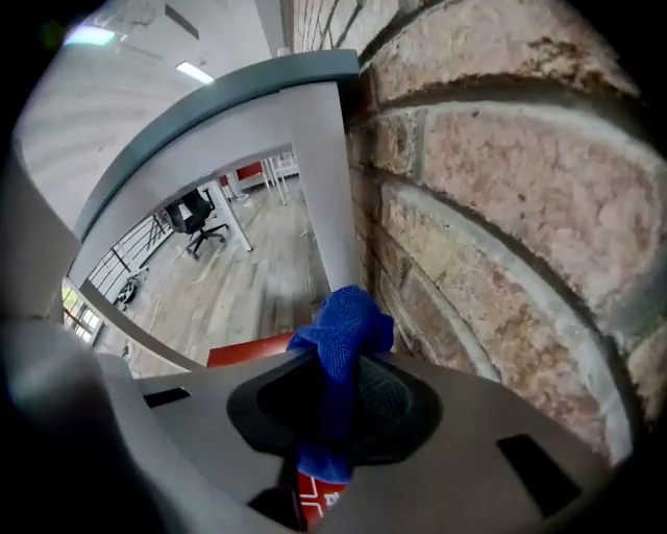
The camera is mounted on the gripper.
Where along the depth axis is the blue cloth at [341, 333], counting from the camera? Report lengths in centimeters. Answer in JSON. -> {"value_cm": 9.2}
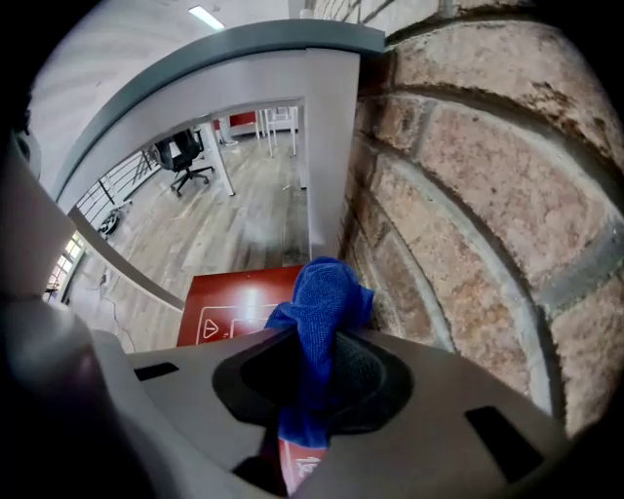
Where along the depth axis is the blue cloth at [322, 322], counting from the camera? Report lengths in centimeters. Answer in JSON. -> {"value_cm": 8.7}
